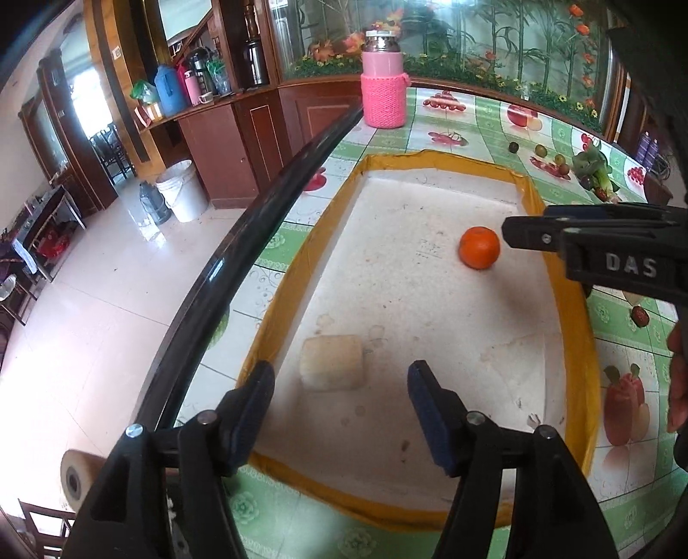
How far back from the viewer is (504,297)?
176 mm

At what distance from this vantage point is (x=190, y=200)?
4.823 feet

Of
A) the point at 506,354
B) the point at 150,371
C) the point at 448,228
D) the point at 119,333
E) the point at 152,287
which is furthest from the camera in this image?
the point at 152,287

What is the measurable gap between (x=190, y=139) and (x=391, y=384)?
5.442ft

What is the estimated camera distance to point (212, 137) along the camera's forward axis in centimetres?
113.6

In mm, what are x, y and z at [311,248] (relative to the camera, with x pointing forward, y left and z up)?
(178, 19, 33)

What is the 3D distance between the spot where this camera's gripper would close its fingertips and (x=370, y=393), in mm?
34

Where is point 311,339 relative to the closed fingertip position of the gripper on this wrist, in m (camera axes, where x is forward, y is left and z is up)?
(0.010, 0.015, 0.012)

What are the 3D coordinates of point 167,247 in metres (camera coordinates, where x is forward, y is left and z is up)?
(1.461, 1.145, 0.327)

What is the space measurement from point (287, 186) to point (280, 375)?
212 millimetres

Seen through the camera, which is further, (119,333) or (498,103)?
(119,333)

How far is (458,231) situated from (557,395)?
164 mm

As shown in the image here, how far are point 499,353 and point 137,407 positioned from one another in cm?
27.2

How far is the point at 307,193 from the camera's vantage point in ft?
0.893

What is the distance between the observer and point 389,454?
12.5cm

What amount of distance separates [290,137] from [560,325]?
148.9 cm

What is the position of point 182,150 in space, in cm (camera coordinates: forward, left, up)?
(149.5, 117.5, 108.8)

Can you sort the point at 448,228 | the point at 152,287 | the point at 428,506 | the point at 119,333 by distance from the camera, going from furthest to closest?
the point at 152,287 → the point at 119,333 → the point at 448,228 → the point at 428,506

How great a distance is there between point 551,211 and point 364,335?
166 mm

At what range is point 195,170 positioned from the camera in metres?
1.387

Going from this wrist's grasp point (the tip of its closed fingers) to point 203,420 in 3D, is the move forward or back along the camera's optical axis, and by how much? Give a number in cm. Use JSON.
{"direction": "back", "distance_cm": 6.1}

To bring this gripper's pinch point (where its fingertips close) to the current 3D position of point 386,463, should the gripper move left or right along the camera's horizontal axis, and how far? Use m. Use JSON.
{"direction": "right", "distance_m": 0.026}

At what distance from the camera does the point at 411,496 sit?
10.8 cm

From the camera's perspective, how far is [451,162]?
0.766 feet

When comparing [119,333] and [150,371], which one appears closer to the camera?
[150,371]

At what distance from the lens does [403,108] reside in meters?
0.357

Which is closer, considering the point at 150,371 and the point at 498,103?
the point at 150,371
